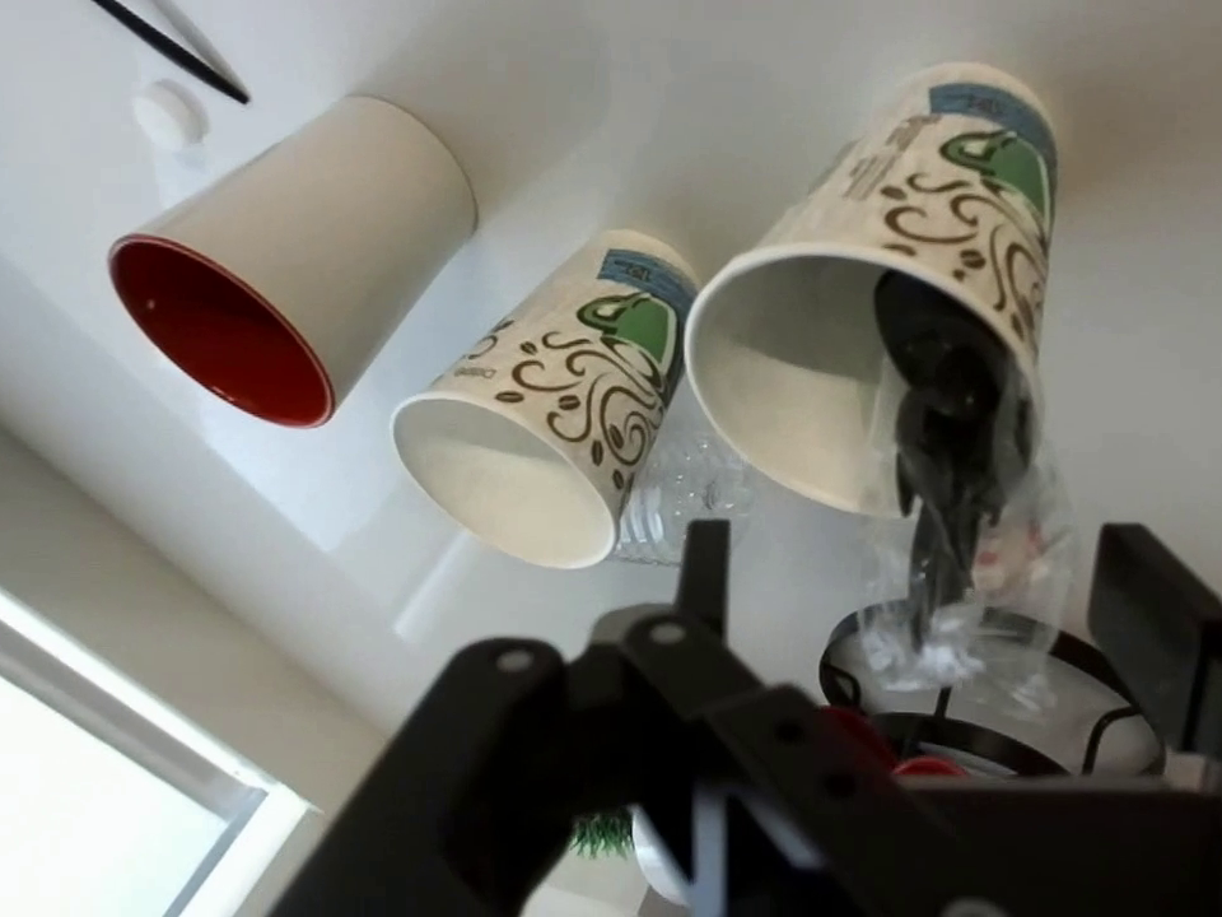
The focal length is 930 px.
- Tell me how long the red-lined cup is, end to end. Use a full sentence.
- Based on the photo, the length of the red-lined cup is estimated at 13.2 centimeters.
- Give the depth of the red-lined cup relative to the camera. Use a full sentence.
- From where the picture was taken, the red-lined cup is about 31.3 centimeters away.
